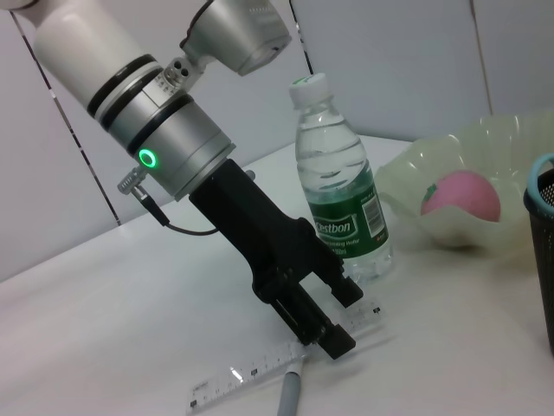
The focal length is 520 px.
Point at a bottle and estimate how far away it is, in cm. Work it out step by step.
Position in the image: (338, 182)
Endpoints: (305, 78), (368, 280)
Span in the image = sqrt((368 - 305)**2 + (280 - 78)**2) = 212 px
Physical span ~ 17.9 cm
Depth = focal length * physical span / span in the image = 520 * 17.9 / 212 = 43.9 cm
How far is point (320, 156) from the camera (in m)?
0.418
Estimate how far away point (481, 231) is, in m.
0.405
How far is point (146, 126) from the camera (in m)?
0.315
